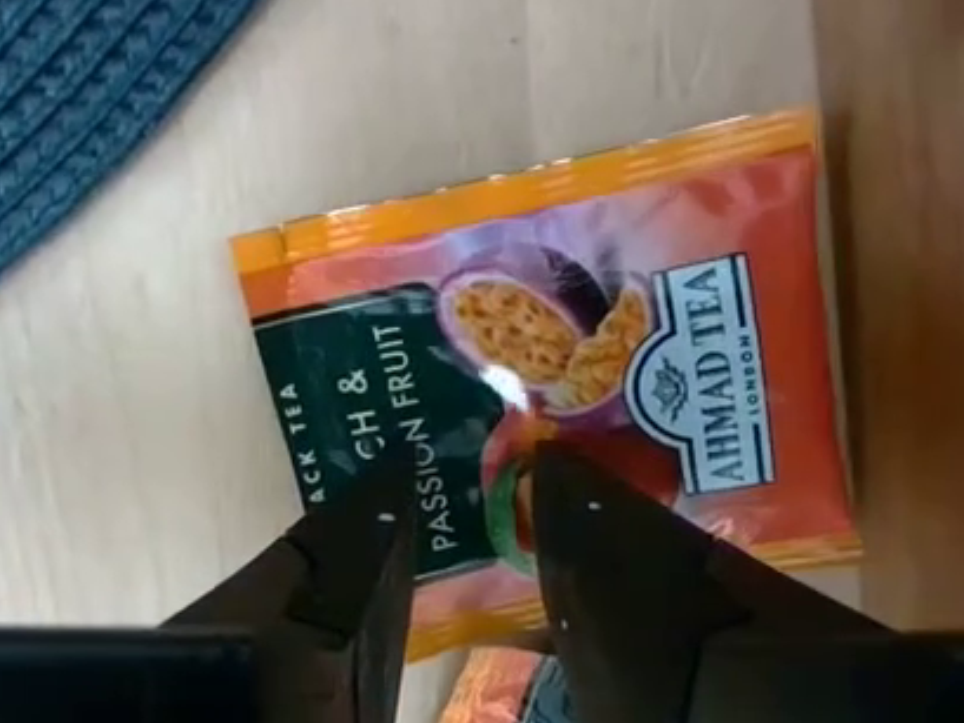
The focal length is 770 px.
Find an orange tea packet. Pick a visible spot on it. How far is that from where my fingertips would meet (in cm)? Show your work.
Where the fingertips would meet: at (481, 478), depth ≈ 11.0 cm
Orange tea packet: at (573, 300), depth ≈ 9.4 cm
Forward = object depth - fingertip depth = 9.4 - 11.0 = -1.6 cm
Right of the fingertips ≈ 1.0 cm
Down from the fingertips ≈ -2.5 cm
Distance = sqrt(forward^2 + right^2 + down^2) = sqrt((-1.6)^2 + 1.0^2 + (-2.5)^2) = 3.1 cm
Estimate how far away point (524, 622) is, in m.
0.10
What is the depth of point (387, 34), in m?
0.09
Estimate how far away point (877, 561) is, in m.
0.10
